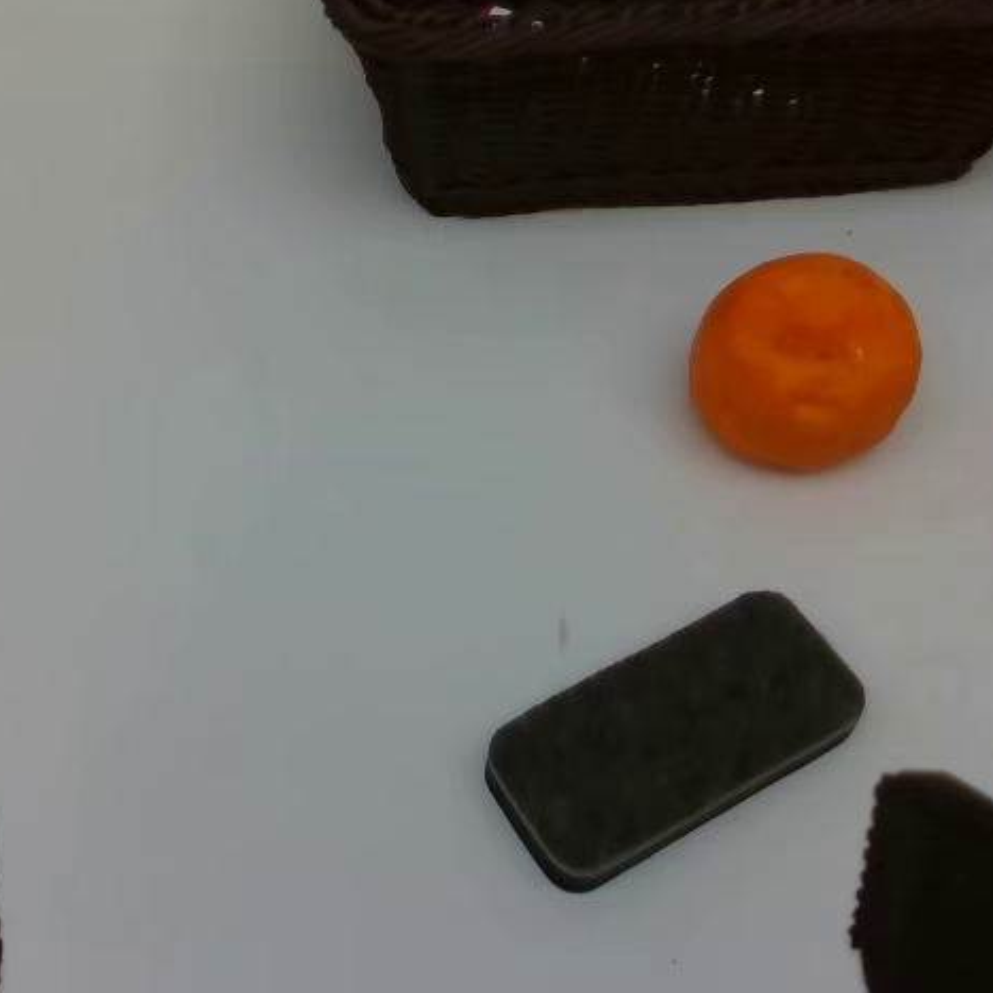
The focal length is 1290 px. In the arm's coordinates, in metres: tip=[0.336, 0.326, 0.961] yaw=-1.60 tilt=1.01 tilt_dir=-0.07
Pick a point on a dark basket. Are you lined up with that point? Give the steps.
Dark basket: at (696, 120)
Spot straight below the gripper: below the picture
Error right in the picture ~ 0.123 m
Error up in the picture ~ 0.345 m
Picture right, in the arm's axes = (cos(yaw), sin(yaw)) = (cos(-1.60), sin(-1.60)) = (-0.029, -1.000)
Picture up, in the arm's axes = (-sin(yaw), cos(yaw)) = (1.000, -0.029)
Move = error right * picture right + error up * picture up = 0.123 * (-0.029, -1.000) + 0.345 * (1.000, -0.029) = (0.341, -0.133) m
Target = tip + move = (0.336, 0.326) + (0.341, -0.133) = (0.677, 0.193) m
Distance to move = sqrt(0.341**2 + (-0.133)**2) = 0.366 m
Lined up (within 0.02 m)? 0.366 >= 0.02, so no
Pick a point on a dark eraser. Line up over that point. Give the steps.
Dark eraser: at (679, 734)
Spot straight below the gripper: below the picture
Error right in the picture ~ 0.095 m
Error up in the picture ~ 0.114 m
Picture right, in the arm's axes = (cos(yaw), sin(yaw)) = (cos(-1.60), sin(-1.60)) = (-0.029, -1.000)
Picture up, in the arm's axes = (-sin(yaw), cos(yaw)) = (1.000, -0.029)
Move = error right * picture right + error up * picture up = 0.095 * (-0.029, -1.000) + 0.114 * (1.000, -0.029) = (0.111, -0.098) m
Target = tip + move = (0.336, 0.326) + (0.111, -0.098) = (0.447, 0.228) m
Distance to move = sqrt(0.111**2 + (-0.098)**2) = 0.148 m
Lined up before moving (within 0.02 m)? 0.148 >= 0.02, so no
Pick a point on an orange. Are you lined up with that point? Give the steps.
Orange: at (806, 360)
Spot straight below the gripper: below the picture
Error right in the picture ~ 0.144 m
Error up in the picture ~ 0.232 m
Picture right, in the arm's axes = (cos(yaw), sin(yaw)) = (cos(-1.60), sin(-1.60)) = (-0.029, -1.000)
Picture up, in the arm's axes = (-sin(yaw), cos(yaw)) = (1.000, -0.029)
Move = error right * picture right + error up * picture up = 0.144 * (-0.029, -1.000) + 0.232 * (1.000, -0.029) = (0.228, -0.151) m
Target = tip + move = (0.336, 0.326) + (0.228, -0.151) = (0.564, 0.175) m
Distance to move = sqrt(0.228**2 + (-0.151)**2) = 0.273 m
Lined up (within 0.02 m)? 0.273 >= 0.02, so no
